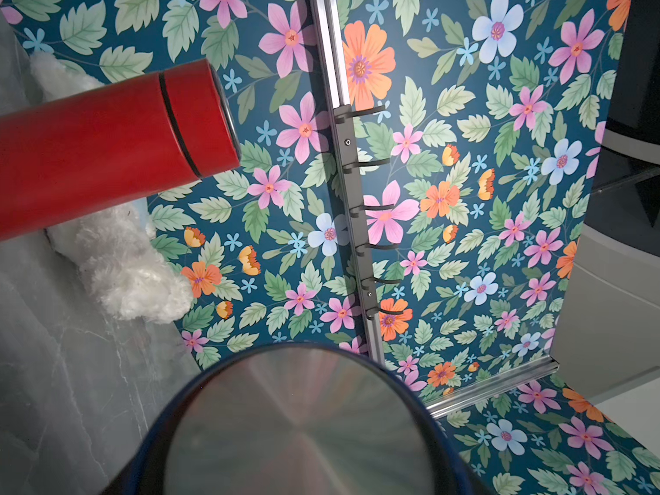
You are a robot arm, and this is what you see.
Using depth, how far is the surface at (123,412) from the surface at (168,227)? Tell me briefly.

Roughly 27.1 cm in a straight line.

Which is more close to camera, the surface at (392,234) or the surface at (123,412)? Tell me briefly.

That would be the surface at (123,412).

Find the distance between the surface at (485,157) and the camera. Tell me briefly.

That's 59.7 cm.

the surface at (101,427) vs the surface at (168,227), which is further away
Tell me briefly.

The surface at (168,227), by depth.

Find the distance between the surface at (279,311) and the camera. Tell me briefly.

61.7 cm from the camera.

